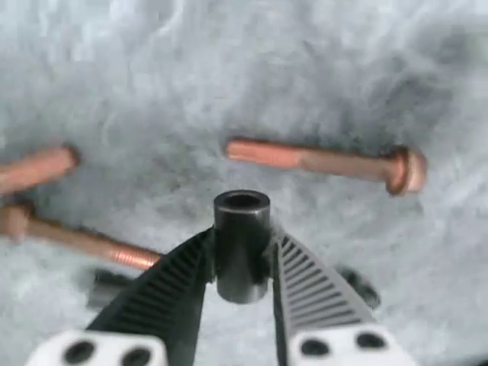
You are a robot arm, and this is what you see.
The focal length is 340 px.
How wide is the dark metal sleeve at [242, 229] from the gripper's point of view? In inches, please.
0.7
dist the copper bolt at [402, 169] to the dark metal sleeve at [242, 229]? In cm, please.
6.4
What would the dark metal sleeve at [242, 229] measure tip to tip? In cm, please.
4.0
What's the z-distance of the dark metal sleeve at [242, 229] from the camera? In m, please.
0.112
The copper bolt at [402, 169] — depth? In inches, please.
5.0
